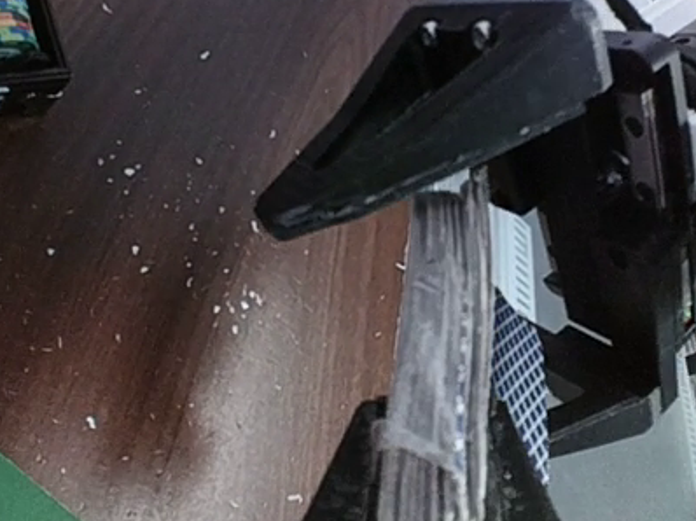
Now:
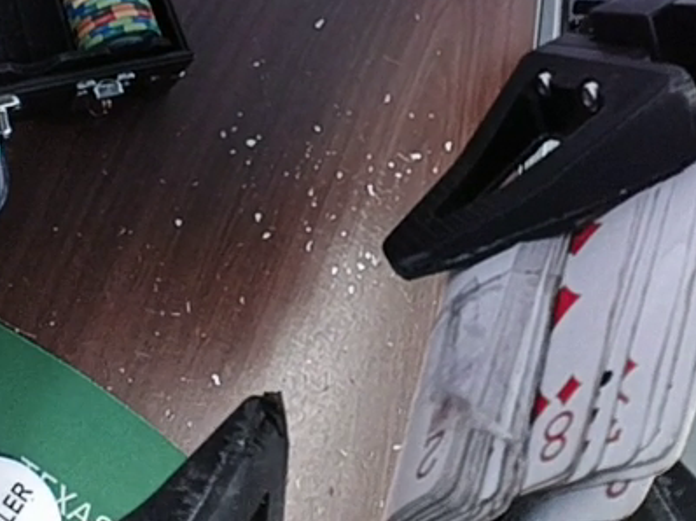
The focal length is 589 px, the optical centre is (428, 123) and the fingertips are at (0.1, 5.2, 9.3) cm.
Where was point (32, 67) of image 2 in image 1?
out of view
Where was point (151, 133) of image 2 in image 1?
[25, 156]
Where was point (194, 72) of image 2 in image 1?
[73, 95]
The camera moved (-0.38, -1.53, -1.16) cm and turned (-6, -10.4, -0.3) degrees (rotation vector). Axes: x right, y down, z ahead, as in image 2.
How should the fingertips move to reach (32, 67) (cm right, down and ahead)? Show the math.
Match in image 1: out of view, so can't triangulate
Depth: about 19.8 cm
Right of the camera: about -15.8 cm
Down from the camera: about -2.3 cm
Offset = (right, down, depth) - fingertips = (-15.8, -2.3, 19.8) - (0.1, 5.2, 9.3) = (-15.9, -7.5, 10.5) cm
Between the fingers? no
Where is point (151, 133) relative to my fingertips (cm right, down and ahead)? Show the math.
Match in image 1: (25, 156)
Lens distortion: too large to triangulate
Depth: about 25.8 cm
Right of the camera: about -13.1 cm
Down from the camera: about 0.5 cm
Offset = (right, down, depth) - fingertips = (-13.1, 0.5, 25.8) - (0.1, 5.2, 9.3) = (-13.2, -4.7, 16.5) cm
Between the fingers? no
